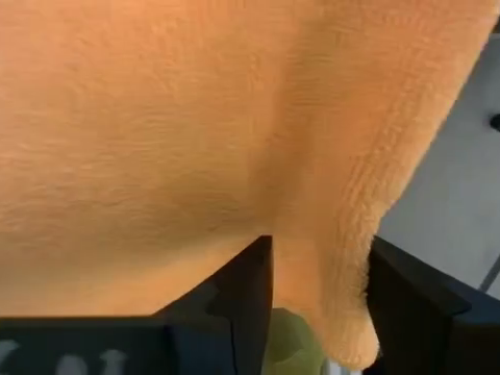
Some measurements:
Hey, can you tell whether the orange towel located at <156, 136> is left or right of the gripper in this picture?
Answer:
Left
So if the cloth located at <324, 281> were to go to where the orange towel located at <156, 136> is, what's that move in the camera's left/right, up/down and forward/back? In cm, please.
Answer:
Left by 5.7cm; up by 4.8cm; forward by 1.0cm
